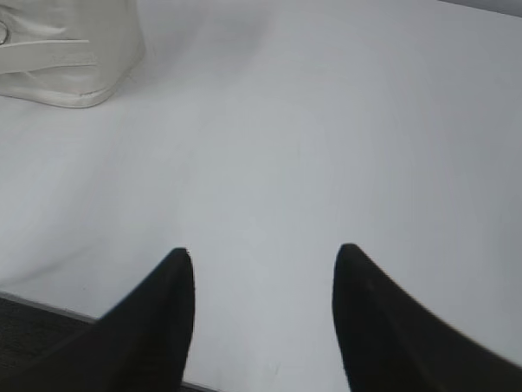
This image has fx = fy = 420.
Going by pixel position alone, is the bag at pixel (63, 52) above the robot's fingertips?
yes

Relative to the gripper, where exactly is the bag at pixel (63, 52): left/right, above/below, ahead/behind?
17.7 cm left, 2.8 cm up, 31.0 cm forward

